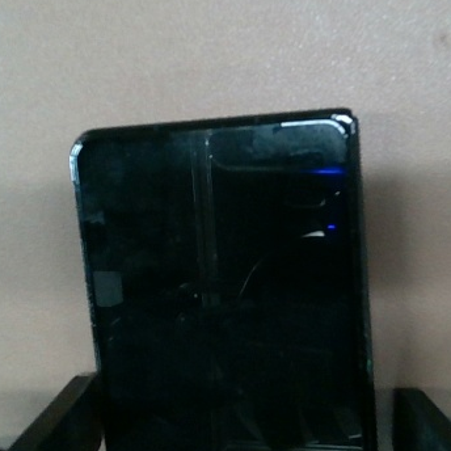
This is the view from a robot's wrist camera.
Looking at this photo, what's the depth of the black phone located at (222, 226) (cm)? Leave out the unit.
11.8
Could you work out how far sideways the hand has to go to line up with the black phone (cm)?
0.4 to the left
